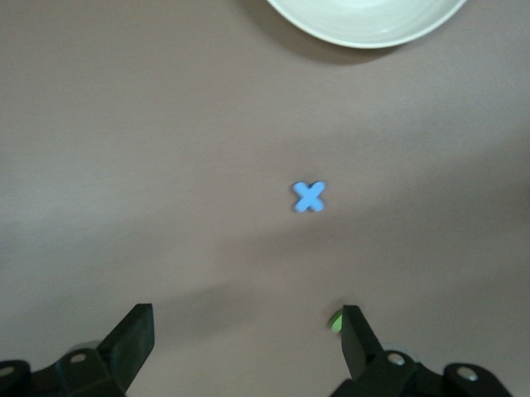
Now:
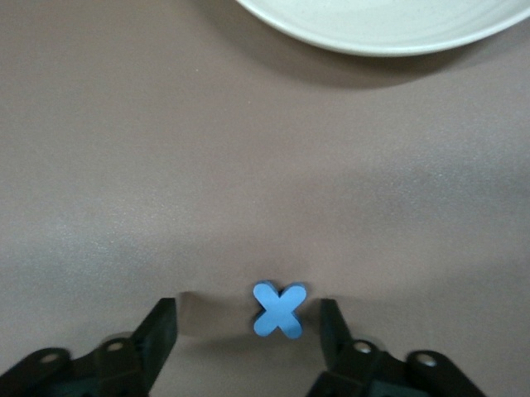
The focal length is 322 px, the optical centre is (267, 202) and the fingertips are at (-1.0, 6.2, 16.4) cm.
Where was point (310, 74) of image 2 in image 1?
[317, 55]
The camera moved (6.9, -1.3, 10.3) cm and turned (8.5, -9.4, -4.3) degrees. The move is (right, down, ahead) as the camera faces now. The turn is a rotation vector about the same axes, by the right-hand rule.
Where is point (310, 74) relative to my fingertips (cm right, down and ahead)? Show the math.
Match in image 1: (317, 55)
Lens distortion: small
With the camera's turn undone = (317, 55) rotated by (-8.5, 9.4, 4.3) degrees = (378, 111)
Shift in x = 378 - 310 = 68 px
Pixels from centre = 378 - 267 = 111 px
Depth = (focal length * move right - pixels from centre * move ahead) / shift = (322 * 6.9 - 111 * 10.3) / 68 = (2221.8 - 1143.3) / 68 = 1078.5 / 68 = 15.9 cm
Right of the camera = (x - centre x) * depth / focal length = (310 - 267) * 15.9 / 322 = 2.1 cm
Down from the camera = (y - centre y) * depth / focal length = (74 - 202) * 15.9 / 322 = -6.3 cm
Offset = (right, down, depth) - fingertips = (2.1, -6.3, 15.9) - (-1.0, 6.2, 16.4) = (3.1, -12.5, -0.5) cm
Would closing now pinch that exact spot? no
